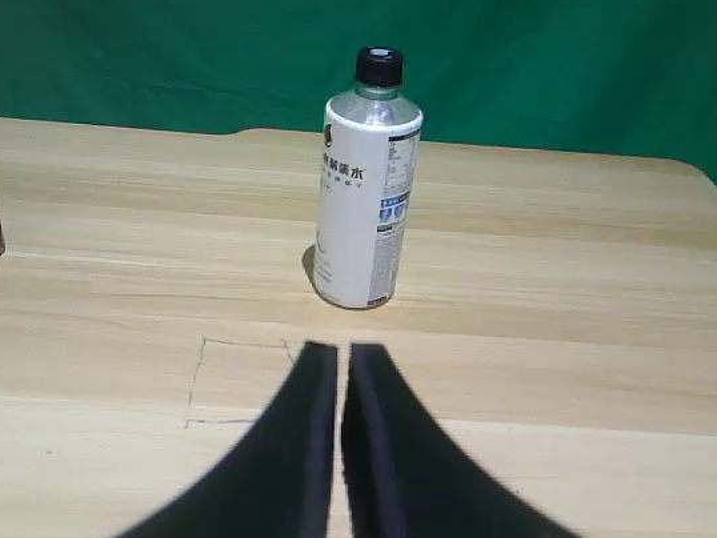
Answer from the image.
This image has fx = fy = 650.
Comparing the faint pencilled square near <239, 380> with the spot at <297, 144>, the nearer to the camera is the faint pencilled square near <239, 380>.
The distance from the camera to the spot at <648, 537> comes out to 37.2 cm.
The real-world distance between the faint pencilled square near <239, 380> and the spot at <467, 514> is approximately 37.7 cm.
